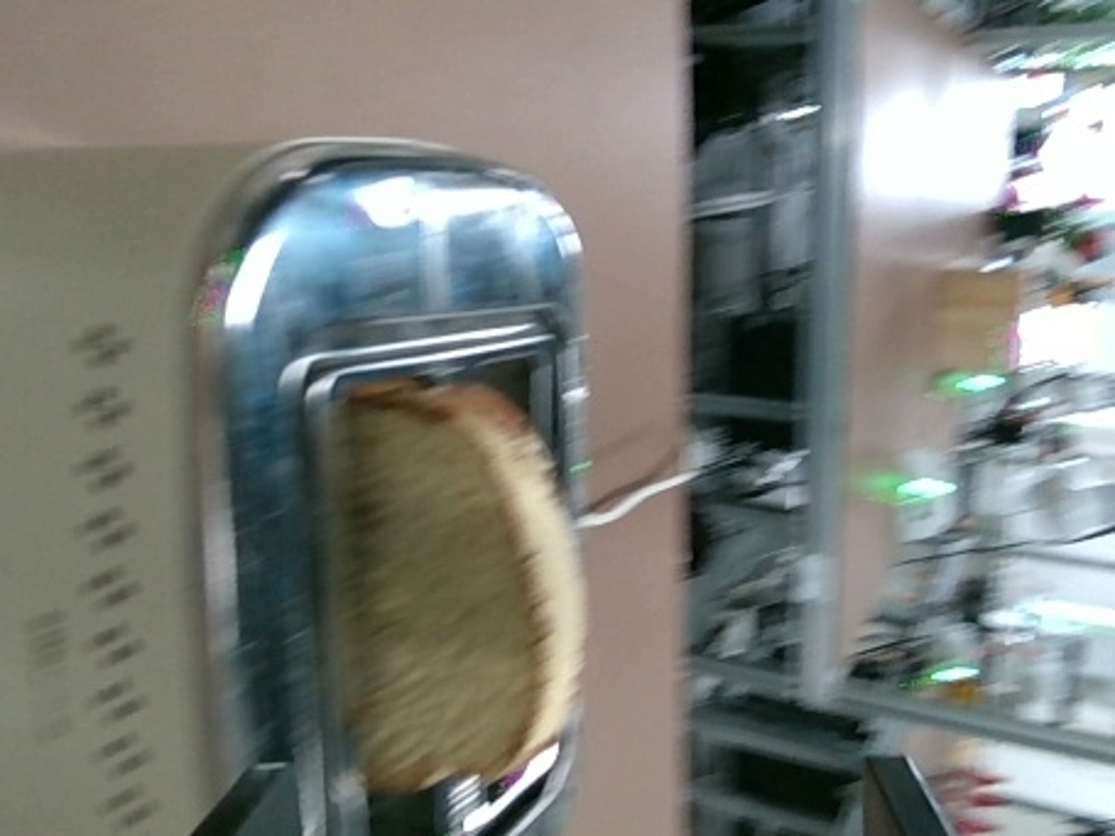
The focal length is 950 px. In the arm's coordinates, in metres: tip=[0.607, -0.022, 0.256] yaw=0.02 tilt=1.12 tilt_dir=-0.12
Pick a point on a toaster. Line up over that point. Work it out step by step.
Toaster: at (116, 342)
Where the gripper would land: (245, 678)
Error right in the picture: about -0.005 m
Error up in the picture: about 0.071 m
Picture right, in the arm's axes = (cos(yaw), sin(yaw)) = (cos(0.02), sin(0.02)) = (1.000, 0.020)
Picture up, in the arm's axes = (-sin(yaw), cos(yaw)) = (-0.020, 1.000)
Move = error right * picture right + error up * picture up = -0.005 * (1.000, 0.020) + 0.071 * (-0.020, 1.000) = (-0.006, 0.071) m
New position = tip + move = (0.607, -0.022) + (-0.006, 0.071) = (0.601, 0.049) m
Distance to move = sqrt((-0.006)^2 + 0.071^2) = 0.071 m
Lined up already (within 0.02 m)? 0.071 >= 0.02, so no
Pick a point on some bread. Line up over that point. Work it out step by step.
Bread: at (459, 567)
Where the gripper would land: (245, 678)
Error right in the picture: about 0.042 m
Error up in the picture: about 0.013 m
Picture right, in the arm's axes = (cos(yaw), sin(yaw)) = (cos(0.02), sin(0.02)) = (1.000, 0.020)
Picture up, in the arm's axes = (-sin(yaw), cos(yaw)) = (-0.020, 1.000)
Move = error right * picture right + error up * picture up = 0.042 * (1.000, 0.020) + 0.013 * (-0.020, 1.000) = (0.042, 0.014) m
New position = tip + move = (0.607, -0.022) + (0.042, 0.014) = (0.649, -0.008) m
Distance to move = sqrt(0.042^2 + 0.014^2) = 0.044 m
Lined up already (within 0.02 m)? 0.044 >= 0.02, so no
